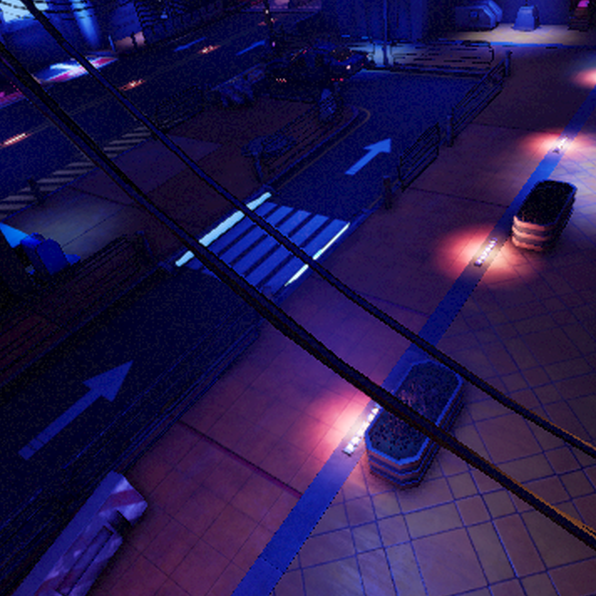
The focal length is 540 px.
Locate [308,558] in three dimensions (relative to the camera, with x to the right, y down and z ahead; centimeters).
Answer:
(19, 406, 868)

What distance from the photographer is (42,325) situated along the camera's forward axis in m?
14.5

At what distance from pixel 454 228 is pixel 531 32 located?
17910 millimetres

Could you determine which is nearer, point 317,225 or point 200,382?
point 200,382

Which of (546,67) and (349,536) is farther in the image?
(546,67)

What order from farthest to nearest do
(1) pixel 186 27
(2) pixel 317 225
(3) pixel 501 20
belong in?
(1) pixel 186 27
(3) pixel 501 20
(2) pixel 317 225

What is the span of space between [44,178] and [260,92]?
10.7 metres

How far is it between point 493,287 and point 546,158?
6.64 m

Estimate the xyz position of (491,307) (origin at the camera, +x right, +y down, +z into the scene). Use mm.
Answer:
(4428, 181, 12053)

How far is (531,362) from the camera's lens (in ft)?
35.1

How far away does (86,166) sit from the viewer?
74.1ft

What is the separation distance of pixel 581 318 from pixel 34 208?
18319 millimetres

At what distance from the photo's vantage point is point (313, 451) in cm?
1011

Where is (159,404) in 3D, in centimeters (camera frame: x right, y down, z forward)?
(-297, 226, 1192)

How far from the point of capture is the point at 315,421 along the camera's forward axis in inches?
418

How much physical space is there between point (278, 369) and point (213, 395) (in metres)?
1.48

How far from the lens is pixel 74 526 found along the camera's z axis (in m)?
8.86

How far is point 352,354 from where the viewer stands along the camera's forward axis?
38.6 ft

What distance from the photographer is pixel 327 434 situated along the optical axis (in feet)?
33.9

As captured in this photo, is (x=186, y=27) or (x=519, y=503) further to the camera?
(x=186, y=27)

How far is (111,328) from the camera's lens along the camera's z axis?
14.2 m

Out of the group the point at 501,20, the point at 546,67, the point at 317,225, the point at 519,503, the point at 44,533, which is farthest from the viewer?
the point at 501,20

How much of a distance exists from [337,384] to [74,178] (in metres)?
16.0
